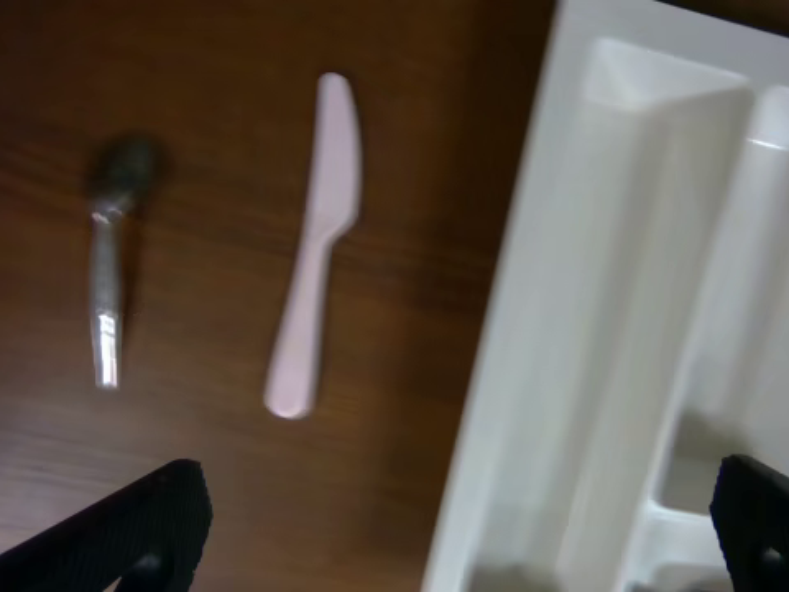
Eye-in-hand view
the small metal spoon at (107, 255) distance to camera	26.6 cm
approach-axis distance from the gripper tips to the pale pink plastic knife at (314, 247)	18.5 cm
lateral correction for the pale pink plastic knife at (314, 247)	Left
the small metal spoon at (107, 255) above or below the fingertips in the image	Above
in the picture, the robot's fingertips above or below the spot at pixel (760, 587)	Above
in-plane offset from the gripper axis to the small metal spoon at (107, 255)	Left by 18.0 cm / down by 2.6 cm
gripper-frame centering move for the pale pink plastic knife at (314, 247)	Left by 7.7 cm / down by 2.5 cm
